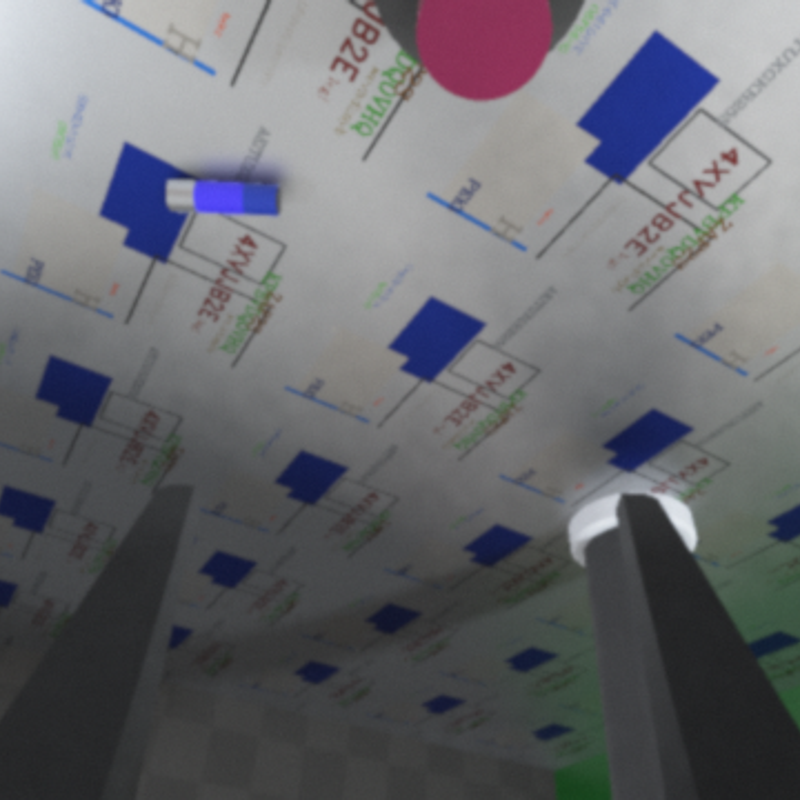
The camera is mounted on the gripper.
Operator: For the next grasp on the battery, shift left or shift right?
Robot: left
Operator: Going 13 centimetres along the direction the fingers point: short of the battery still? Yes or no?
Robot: yes
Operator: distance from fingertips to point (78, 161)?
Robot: 28.7 centimetres
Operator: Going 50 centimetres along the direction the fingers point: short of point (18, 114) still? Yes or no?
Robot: no
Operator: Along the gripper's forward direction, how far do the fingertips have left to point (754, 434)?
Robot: 22.6 centimetres
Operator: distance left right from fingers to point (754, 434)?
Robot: 21.2 centimetres right
